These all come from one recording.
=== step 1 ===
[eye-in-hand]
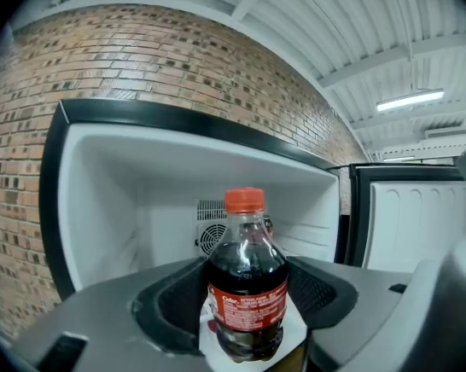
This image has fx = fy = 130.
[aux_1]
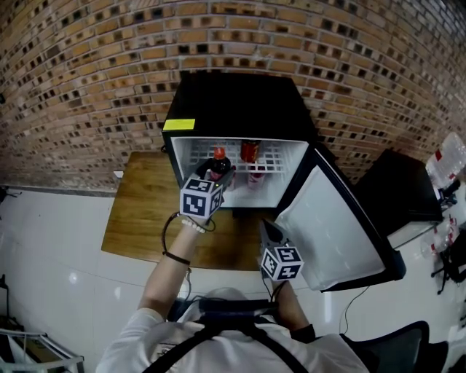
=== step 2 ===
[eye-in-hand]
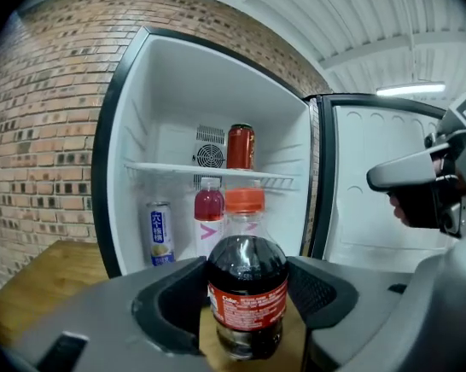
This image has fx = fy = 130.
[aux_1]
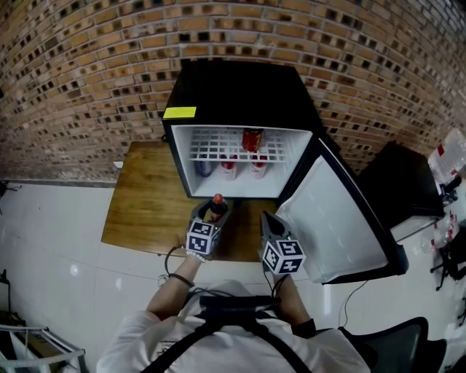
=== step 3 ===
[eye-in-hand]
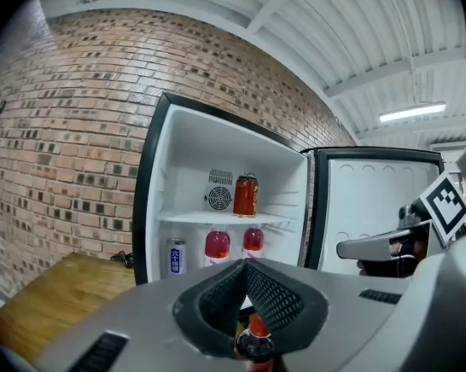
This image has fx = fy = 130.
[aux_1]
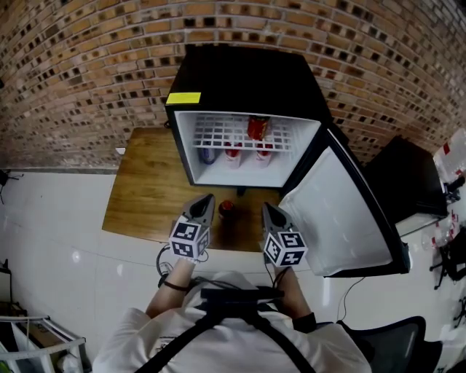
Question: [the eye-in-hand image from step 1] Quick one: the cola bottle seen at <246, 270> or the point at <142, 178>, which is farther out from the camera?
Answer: The point at <142, 178> is further away.

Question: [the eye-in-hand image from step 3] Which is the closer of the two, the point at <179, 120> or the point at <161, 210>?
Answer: The point at <179, 120> is nearer.

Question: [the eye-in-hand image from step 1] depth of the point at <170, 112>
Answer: Its depth is about 8.5 centimetres.

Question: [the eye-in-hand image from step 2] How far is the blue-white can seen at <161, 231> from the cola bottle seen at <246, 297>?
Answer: Somewhere around 20.3 centimetres.

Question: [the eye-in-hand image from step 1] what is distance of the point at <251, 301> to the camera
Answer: Its depth is about 6.0 centimetres.

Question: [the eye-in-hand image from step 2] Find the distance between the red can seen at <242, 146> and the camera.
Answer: About 28.4 centimetres.

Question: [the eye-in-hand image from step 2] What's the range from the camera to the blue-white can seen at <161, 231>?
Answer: Roughly 21.8 centimetres.

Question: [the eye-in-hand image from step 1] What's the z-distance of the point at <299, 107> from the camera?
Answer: The point at <299, 107> sits about 90.8 centimetres away.

